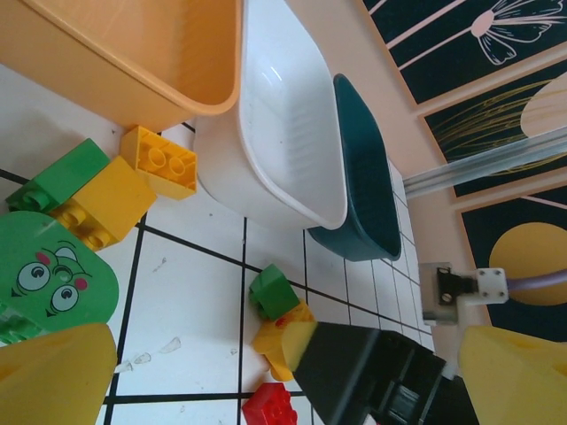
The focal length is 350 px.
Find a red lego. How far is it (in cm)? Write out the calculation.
Pixel: (268, 407)
Opposite edges: (244, 403), (290, 403)
Apparent size = 290 − 244 = 46 px
True size ≈ 3.4 cm
Depth = focal length × true size ÷ apparent size = 350 × 3.4 ÷ 46 = 25.9 cm
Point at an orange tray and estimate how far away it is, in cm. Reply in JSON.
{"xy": [154, 64], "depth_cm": 27.3}
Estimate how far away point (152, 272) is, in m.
0.224
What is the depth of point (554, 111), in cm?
70.8
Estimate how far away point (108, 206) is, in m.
0.177
